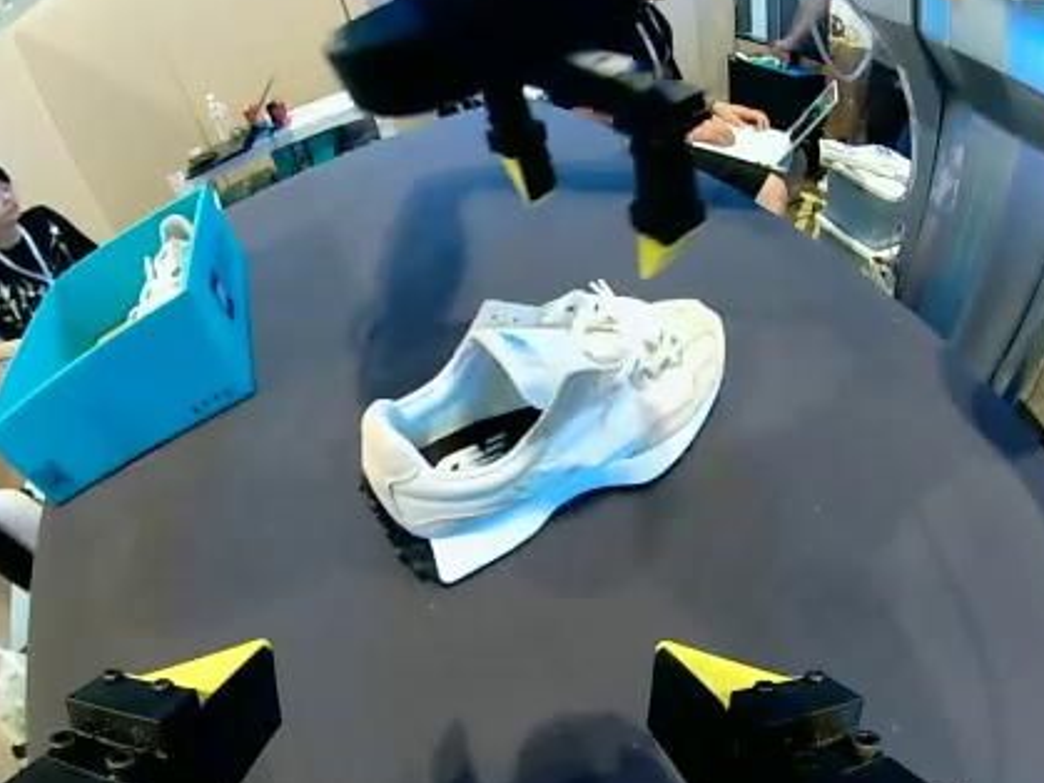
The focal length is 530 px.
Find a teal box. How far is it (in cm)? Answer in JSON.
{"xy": [83, 402], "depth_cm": 42.3}
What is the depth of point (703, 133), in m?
1.001
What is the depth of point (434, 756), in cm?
27.3
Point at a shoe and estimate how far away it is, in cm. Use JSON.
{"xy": [576, 395], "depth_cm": 28.9}
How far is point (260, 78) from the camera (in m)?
1.739
